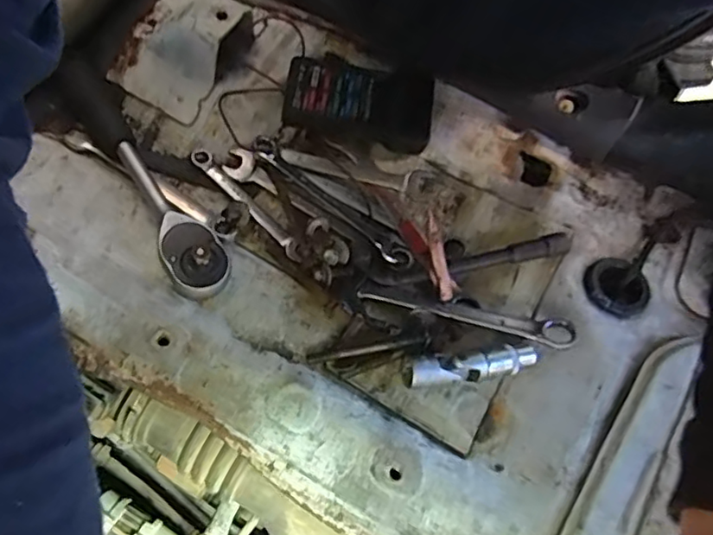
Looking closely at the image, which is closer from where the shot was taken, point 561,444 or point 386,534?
point 386,534

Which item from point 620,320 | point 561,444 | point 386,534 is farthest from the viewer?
point 620,320

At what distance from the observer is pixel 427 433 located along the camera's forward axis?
1.399ft

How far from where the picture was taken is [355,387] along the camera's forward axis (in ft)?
1.41

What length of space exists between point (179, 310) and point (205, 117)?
0.563 feet

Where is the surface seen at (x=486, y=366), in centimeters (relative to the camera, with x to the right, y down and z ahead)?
(8.6, 6.7, 43.4)

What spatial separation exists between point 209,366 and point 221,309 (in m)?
0.05

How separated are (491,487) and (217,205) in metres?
0.28

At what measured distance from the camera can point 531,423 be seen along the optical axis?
1.450 ft

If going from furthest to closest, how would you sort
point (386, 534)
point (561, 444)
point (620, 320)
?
point (620, 320)
point (561, 444)
point (386, 534)

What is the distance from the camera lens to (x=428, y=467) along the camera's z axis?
0.41 m

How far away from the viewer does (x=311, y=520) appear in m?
0.48

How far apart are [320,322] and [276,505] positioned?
15.9cm

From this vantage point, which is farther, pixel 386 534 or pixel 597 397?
pixel 597 397

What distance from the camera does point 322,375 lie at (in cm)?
42.5

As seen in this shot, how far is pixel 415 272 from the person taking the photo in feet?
1.53

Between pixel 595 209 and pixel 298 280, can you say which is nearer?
pixel 298 280

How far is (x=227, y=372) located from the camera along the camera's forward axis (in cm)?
39.9

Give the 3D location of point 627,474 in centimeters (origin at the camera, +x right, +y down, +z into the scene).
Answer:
(16.8, 13.1, 41.5)

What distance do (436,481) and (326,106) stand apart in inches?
11.41

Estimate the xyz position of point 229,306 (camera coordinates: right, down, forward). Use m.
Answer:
(-0.093, 0.028, 0.430)

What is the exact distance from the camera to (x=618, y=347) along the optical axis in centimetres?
46.7

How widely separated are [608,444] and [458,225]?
0.612ft
